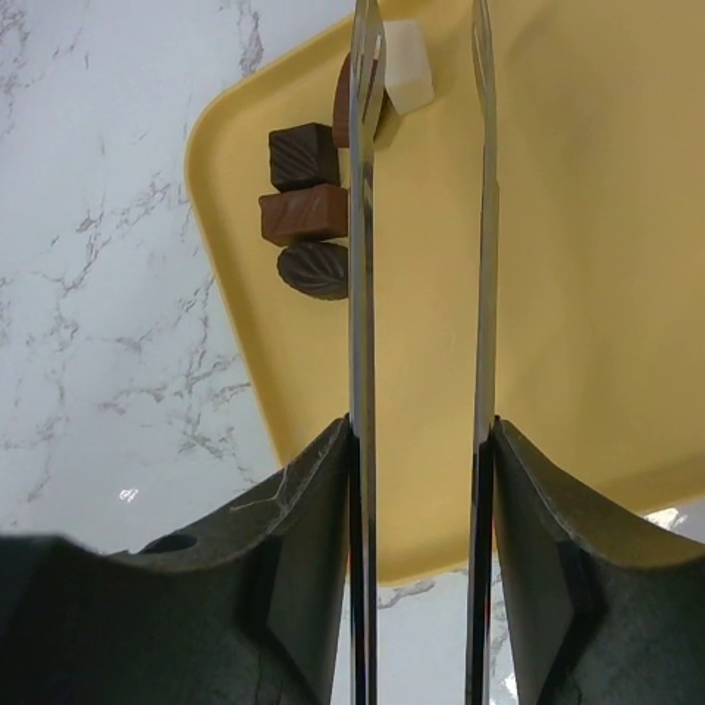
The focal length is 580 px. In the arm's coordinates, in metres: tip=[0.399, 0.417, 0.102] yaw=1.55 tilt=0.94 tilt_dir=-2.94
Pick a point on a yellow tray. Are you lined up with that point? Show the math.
Yellow tray: at (701, 337)
Going straight down, the gripper lands at: (482, 414)
Gap right in the image: about 0.080 m
Gap up in the image: about 0.029 m
Image right, in the arm's axes = (cos(yaw), sin(yaw)) = (cos(1.55), sin(1.55)) = (0.021, 1.000)
Image up, in the arm's axes = (-sin(yaw), cos(yaw)) = (-1.000, 0.021)
Move = gap right * image right + gap up * image up = 0.080 * (0.021, 1.000) + 0.029 * (-1.000, 0.021) = (-0.027, 0.081) m
Target = tip + move = (0.399, 0.417) + (-0.027, 0.081) = (0.372, 0.498) m
Distance to move = sqrt((-0.027)^2 + 0.081^2) = 0.085 m
Lined up (within 0.02 m)? 0.085 >= 0.02, so no
